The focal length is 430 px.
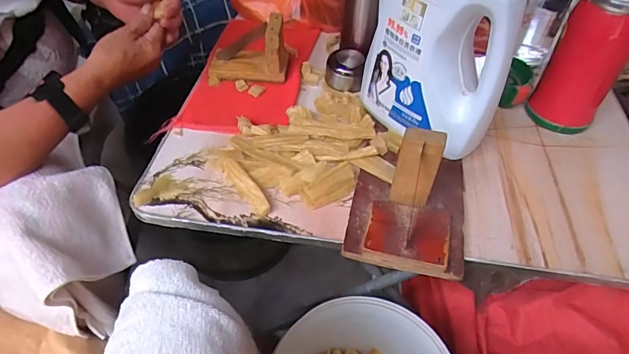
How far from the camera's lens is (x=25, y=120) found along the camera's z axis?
49.6 cm

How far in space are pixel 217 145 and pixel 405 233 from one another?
26.6 centimetres

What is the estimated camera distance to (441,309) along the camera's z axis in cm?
81.0

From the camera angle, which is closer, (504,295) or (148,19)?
(148,19)

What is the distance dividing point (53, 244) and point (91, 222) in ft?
0.173

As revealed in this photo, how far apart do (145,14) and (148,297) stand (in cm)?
39.2

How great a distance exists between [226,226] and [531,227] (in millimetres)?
330

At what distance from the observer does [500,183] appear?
50.5cm

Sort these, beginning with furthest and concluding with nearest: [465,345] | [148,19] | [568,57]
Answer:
[465,345] → [148,19] → [568,57]

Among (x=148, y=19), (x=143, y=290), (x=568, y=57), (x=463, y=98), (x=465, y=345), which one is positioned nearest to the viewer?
(x=143, y=290)

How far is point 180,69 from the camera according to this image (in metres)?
0.862

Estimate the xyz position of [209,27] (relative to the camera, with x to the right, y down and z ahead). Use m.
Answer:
(-0.206, -0.293, 0.844)

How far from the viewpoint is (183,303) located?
378mm

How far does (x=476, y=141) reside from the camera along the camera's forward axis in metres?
0.499

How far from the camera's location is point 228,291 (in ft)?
3.060

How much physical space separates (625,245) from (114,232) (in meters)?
0.587

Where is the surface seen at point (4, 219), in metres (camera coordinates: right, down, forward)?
(-0.325, 0.044, 0.451)

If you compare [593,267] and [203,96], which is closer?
[593,267]

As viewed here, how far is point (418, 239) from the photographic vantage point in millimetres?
420

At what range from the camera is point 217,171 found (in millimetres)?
512

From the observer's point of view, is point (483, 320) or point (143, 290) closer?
point (143, 290)

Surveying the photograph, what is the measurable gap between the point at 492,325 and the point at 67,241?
727mm

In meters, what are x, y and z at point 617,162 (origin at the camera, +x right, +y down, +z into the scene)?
(0.377, -0.018, 0.535)
